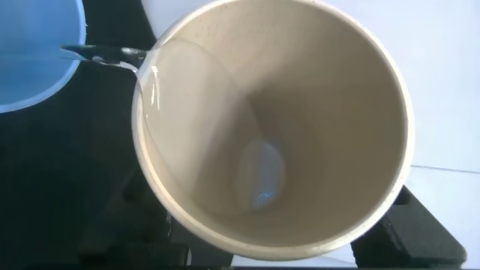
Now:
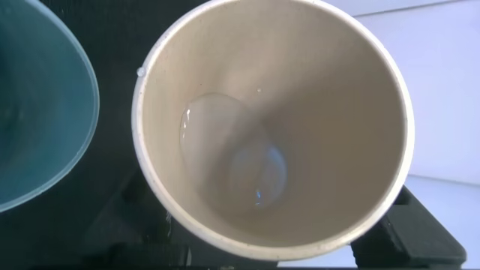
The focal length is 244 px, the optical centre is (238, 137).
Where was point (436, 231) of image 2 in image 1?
on the gripper
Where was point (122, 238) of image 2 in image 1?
on the gripper
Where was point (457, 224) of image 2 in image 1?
out of view
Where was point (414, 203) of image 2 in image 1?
on the gripper
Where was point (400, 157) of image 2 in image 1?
on the gripper
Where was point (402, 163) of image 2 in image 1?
on the gripper
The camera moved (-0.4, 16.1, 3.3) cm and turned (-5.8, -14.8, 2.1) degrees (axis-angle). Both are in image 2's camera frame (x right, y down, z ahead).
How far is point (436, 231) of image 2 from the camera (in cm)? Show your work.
In image 1: it moves with the camera, so can't triangulate
Estimated depth ≈ 6.8 cm
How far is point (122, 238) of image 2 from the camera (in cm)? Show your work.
In image 1: it moves with the camera, so can't triangulate
Estimated depth ≈ 6.7 cm
